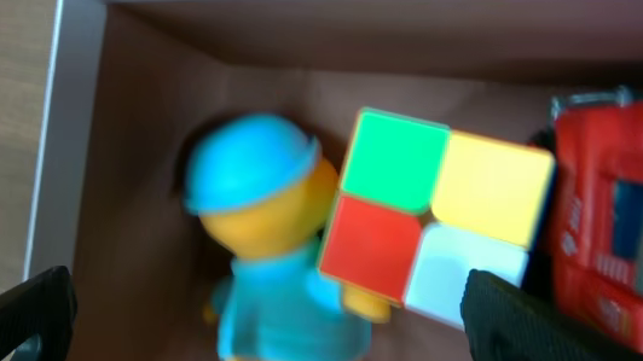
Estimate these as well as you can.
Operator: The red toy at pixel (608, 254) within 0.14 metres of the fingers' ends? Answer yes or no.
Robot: yes
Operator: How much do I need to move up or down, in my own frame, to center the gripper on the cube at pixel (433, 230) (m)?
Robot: 0.006 metres up in the wrist view.
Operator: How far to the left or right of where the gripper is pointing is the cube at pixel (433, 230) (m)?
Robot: 0.043 metres to the right, roughly.
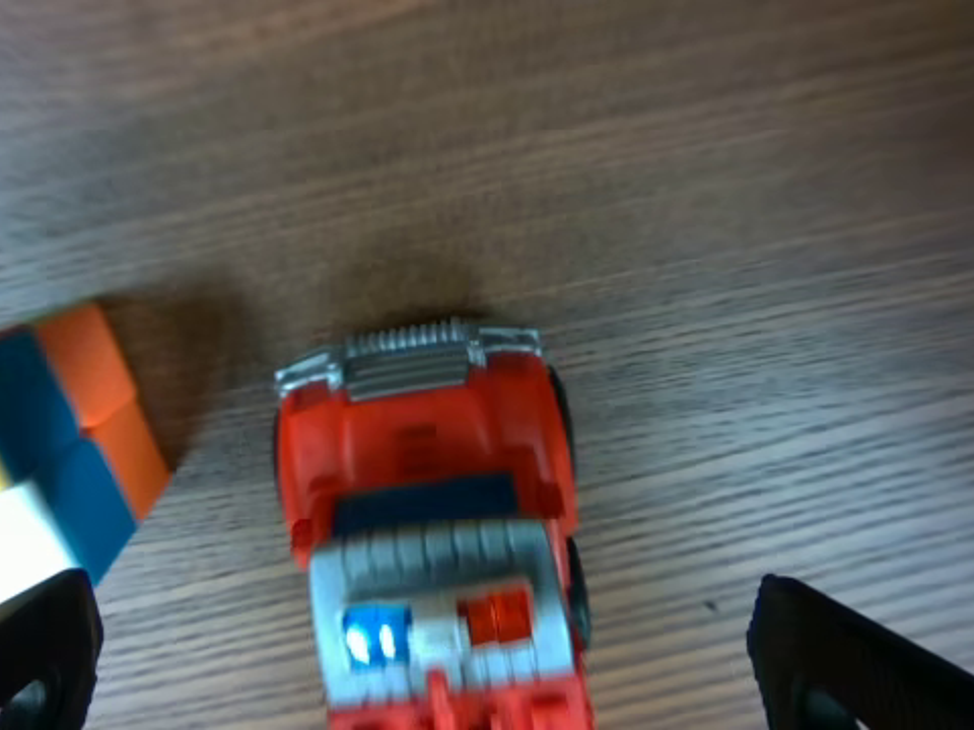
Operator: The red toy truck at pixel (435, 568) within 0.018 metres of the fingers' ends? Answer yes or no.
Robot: yes
